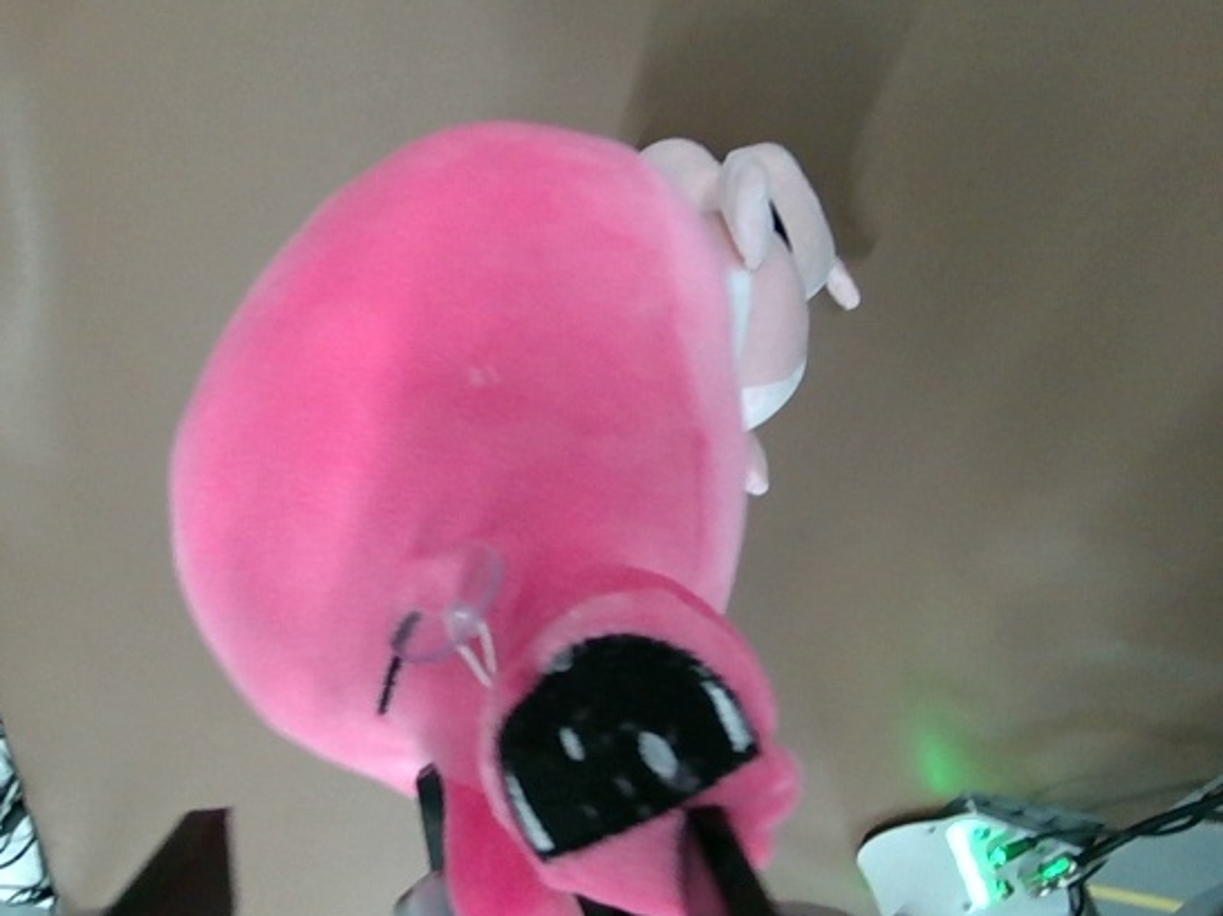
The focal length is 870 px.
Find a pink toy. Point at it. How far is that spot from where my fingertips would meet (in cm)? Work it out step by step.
Where the fingertips would meet: at (454, 829), depth ≈ 16.4 cm
Pink toy: at (464, 453), depth ≈ 16.9 cm
Forward = object depth - fingertip depth = 16.9 - 16.4 = 0.5 cm
Right of the fingertips ≈ 0.2 cm
Down from the fingertips ≈ -7.2 cm
Distance = sqrt(forward^2 + right^2 + down^2) = sqrt(0.5^2 + 0.2^2 + (-7.2)^2) = 7.2 cm
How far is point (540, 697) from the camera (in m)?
0.142
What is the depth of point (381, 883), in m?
1.093
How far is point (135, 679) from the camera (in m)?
0.834
